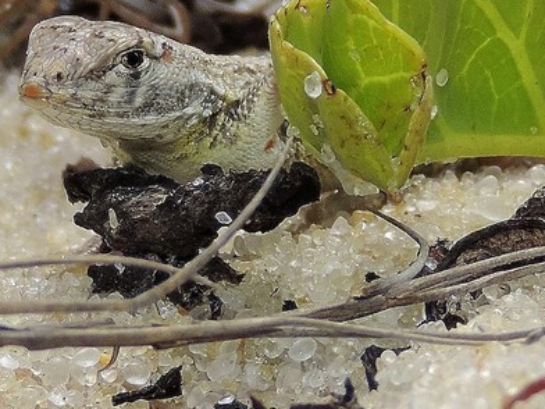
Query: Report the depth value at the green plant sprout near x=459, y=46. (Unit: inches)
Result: Roughly 6.3 inches.
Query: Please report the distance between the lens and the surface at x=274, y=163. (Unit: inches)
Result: Roughly 6.5 inches.
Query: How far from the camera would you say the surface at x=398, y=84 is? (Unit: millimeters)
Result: Roughly 153 millimeters.
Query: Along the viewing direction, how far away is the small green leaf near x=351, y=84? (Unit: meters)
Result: Roughly 0.155 meters.
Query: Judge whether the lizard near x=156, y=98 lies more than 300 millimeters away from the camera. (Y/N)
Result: N.
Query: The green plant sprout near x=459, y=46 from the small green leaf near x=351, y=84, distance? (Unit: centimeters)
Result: Roughly 1.1 centimeters.
